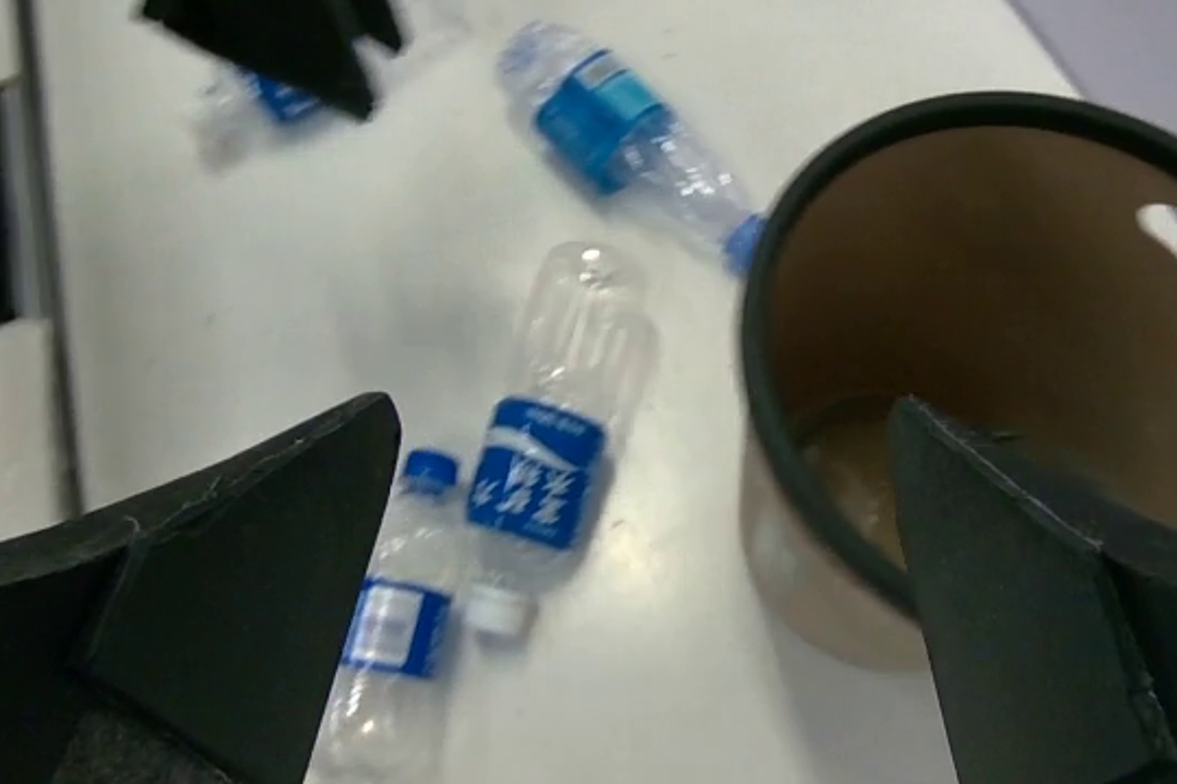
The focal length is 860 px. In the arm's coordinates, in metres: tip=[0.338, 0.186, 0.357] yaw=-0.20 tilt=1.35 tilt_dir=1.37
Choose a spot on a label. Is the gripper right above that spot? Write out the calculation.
Label: pixel (537, 464)
Going straight down, the gripper lands at: (643, 640)
Offset right in the image ≈ -0.055 m
Offset up in the image ≈ 0.076 m
Image right, in the arm's axes = (cos(yaw), sin(yaw)) = (cos(-0.20), sin(-0.20)) = (0.980, -0.199)
Image up, in the arm's axes = (-sin(yaw), cos(yaw)) = (0.199, 0.980)
Move = offset right · image right + offset up · image up = -0.055 · (0.980, -0.199) + 0.076 · (0.199, 0.980) = (-0.039, 0.085) m
Target = tip + move = (0.338, 0.186) + (-0.039, 0.085) = (0.299, 0.271) m
Distance to move = √((-0.039)² + 0.085²) = 0.094 m
Lined up (within 0.02 m)? 0.094 ≥ 0.02, so no
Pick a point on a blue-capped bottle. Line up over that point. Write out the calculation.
Blue-capped bottle: pixel (382, 724)
Going straight down, the gripper lands at: (643, 640)
Offset right in the image ≈ -0.124 m
Offset up in the image ≈ -0.043 m
Image right, in the arm's axes = (cos(yaw), sin(yaw)) = (cos(-0.20), sin(-0.20)) = (0.980, -0.199)
Image up, in the arm's axes = (-sin(yaw), cos(yaw)) = (0.199, 0.980)
Move = offset right · image right + offset up · image up = -0.124 · (0.980, -0.199) + (-0.043) · (0.199, 0.980) = (-0.130, -0.017) m
Target = tip + move = (0.338, 0.186) + (-0.130, -0.017) = (0.208, 0.169) m
Distance to move = √((-0.130)² + (-0.017)²) = 0.131 m
Lined up before moving (within 0.02 m)? 0.131 ≥ 0.02, so no
